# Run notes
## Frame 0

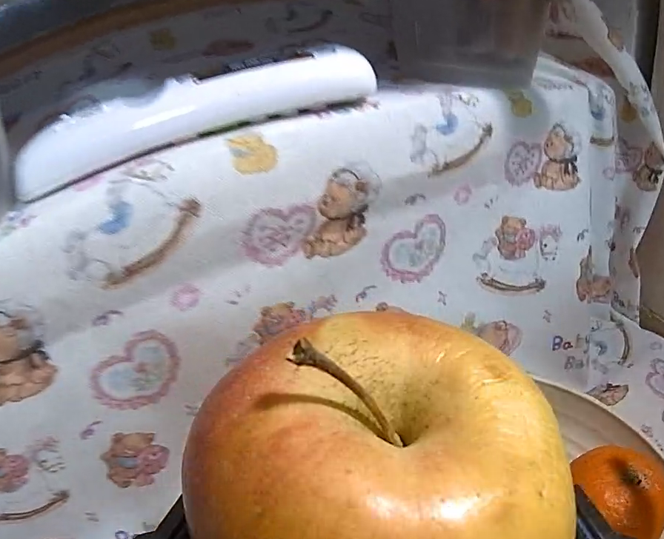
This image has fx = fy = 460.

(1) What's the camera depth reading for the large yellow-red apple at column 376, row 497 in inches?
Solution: 2.5 in.
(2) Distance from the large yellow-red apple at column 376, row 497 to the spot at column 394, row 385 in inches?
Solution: 1.0 in.
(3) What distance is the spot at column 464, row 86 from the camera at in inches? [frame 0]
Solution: 7.8 in.
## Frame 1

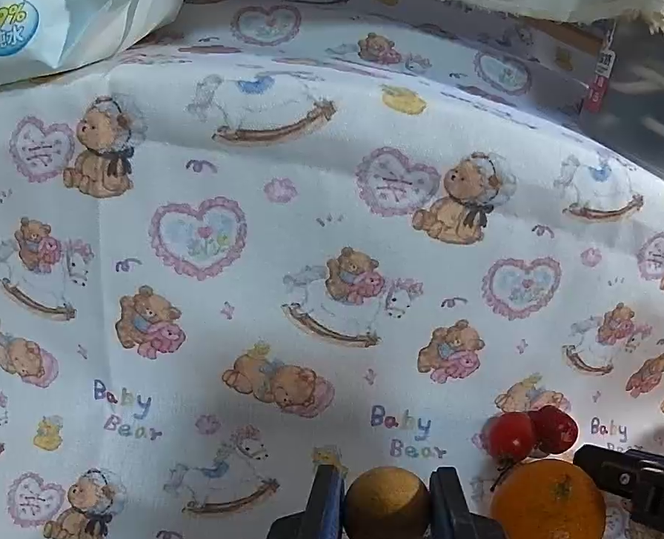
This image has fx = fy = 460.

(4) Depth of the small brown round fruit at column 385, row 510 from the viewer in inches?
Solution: 3.9 in.
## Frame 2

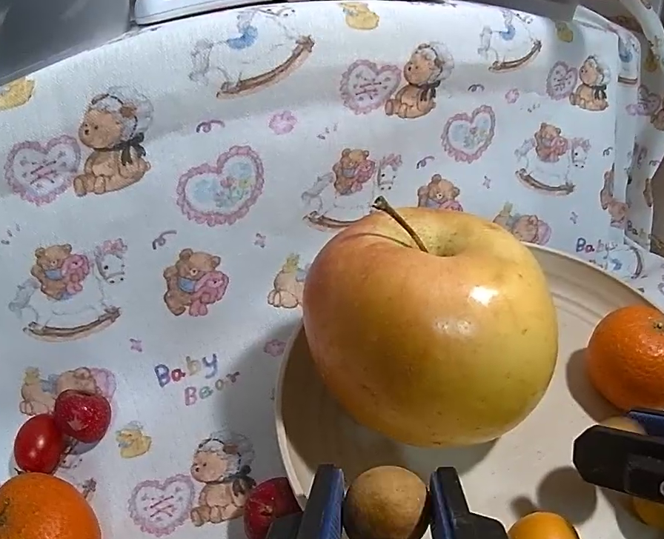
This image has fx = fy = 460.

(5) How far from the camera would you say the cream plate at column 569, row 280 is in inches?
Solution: 8.7 in.
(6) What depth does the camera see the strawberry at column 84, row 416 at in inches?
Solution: 6.3 in.
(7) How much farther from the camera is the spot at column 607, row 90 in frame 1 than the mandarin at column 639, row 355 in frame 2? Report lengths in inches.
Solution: 1.1 in.
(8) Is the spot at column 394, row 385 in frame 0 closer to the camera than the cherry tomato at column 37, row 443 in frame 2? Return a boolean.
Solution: True
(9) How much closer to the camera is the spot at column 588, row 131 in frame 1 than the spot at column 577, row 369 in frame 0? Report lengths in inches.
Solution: 2.1 in.
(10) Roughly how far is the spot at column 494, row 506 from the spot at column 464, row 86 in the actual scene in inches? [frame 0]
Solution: 7.4 in.
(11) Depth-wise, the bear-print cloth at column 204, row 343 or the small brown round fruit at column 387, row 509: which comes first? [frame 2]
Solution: The small brown round fruit.
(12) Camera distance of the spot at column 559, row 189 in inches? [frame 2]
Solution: 10.1 in.
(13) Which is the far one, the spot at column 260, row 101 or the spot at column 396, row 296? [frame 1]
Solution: The spot at column 396, row 296.
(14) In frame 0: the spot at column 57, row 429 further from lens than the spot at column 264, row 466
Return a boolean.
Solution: True
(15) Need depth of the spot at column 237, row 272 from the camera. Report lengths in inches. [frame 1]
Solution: 6.8 in.
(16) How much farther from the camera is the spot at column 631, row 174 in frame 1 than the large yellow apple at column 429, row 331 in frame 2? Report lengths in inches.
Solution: 1.6 in.
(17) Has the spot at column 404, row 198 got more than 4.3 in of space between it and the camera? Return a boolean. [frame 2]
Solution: True
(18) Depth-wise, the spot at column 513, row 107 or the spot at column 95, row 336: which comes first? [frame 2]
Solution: The spot at column 95, row 336.
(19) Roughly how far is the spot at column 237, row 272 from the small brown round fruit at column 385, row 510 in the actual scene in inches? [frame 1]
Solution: 4.1 in.
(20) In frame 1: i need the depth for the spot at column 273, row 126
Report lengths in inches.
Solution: 5.7 in.
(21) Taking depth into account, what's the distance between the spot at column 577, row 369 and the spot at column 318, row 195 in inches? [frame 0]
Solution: 7.6 in.
